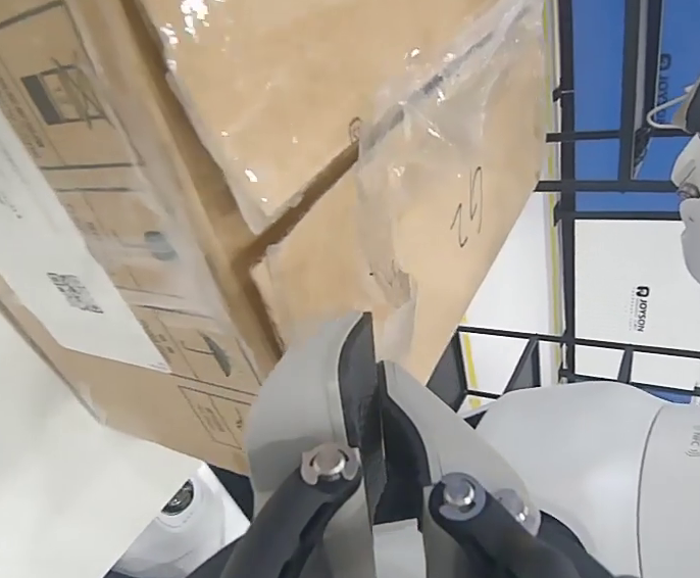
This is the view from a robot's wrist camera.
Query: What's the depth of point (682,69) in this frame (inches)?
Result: 98.9 in
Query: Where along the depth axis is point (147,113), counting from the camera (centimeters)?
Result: 10.8 cm
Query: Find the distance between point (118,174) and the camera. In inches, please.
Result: 4.8 in
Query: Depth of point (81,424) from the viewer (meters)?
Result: 0.266 m
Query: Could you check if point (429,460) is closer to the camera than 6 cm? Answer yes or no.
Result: no
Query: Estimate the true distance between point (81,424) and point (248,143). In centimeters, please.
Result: 21.6 cm
